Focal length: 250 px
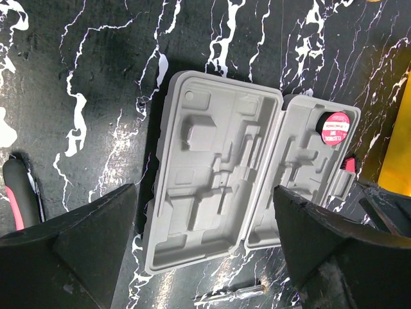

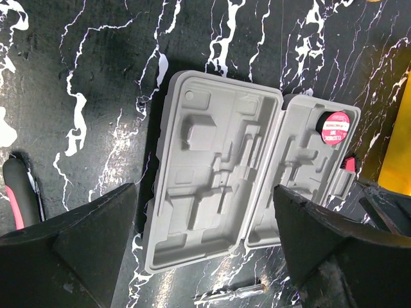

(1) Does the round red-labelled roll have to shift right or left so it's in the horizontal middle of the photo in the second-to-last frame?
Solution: left
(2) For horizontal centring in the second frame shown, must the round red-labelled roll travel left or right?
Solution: left
